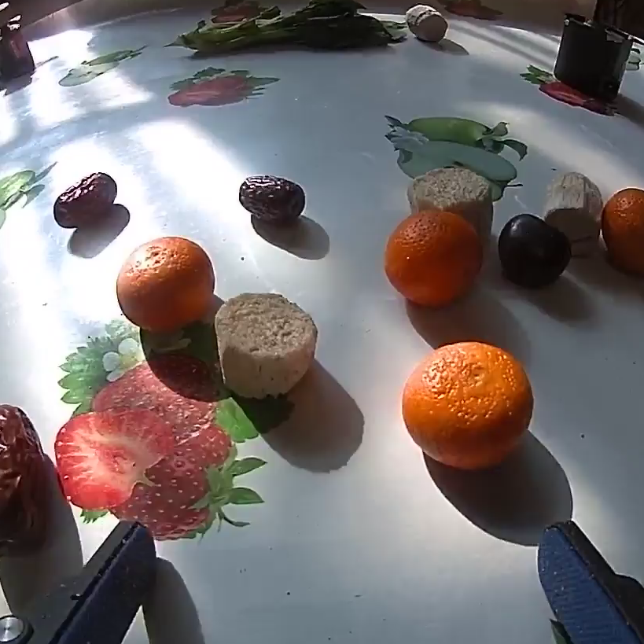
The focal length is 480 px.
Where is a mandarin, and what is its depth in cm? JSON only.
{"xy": [469, 395], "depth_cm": 11.2}
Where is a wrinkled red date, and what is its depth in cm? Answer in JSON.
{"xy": [6, 469], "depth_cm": 10.1}
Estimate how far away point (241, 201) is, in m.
0.179
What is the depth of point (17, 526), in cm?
9.8
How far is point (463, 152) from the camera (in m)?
0.221
